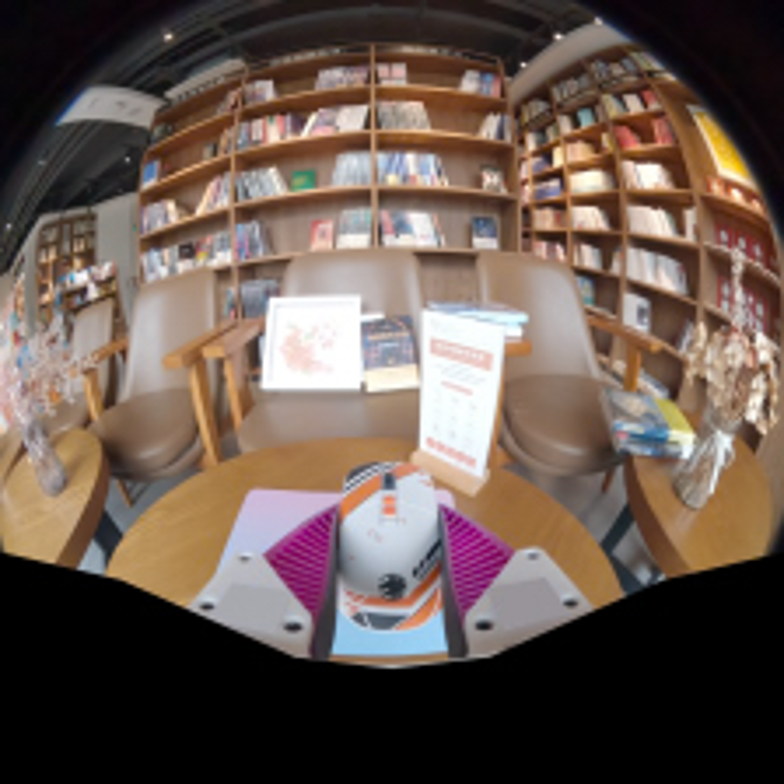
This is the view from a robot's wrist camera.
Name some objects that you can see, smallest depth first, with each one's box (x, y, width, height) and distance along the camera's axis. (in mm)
round wooden side table: [105, 438, 518, 168], 260 mm
white menu sign: [420, 312, 84, 168], 328 mm
dark blue book: [606, 388, 62, 53], 427 mm
brown leather chair: [88, 270, 143, 213], 648 mm
brown leather chair: [476, 252, 186, 228], 680 mm
white framed picture: [262, 298, 102, 94], 864 mm
dark blue book: [360, 315, 60, 77], 865 mm
brown leather chair: [203, 248, 221, 204], 931 mm
green book: [290, 168, 25, 24], 1509 mm

